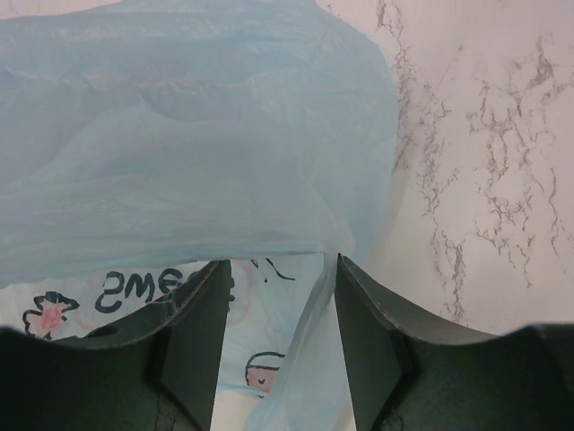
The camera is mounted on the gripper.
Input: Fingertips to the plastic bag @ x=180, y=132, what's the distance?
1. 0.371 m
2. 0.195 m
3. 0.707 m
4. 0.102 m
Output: 2
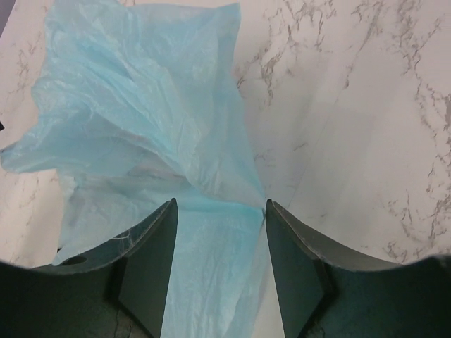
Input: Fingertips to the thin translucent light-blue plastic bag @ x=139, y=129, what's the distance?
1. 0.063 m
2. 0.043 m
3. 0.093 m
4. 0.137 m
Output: 3
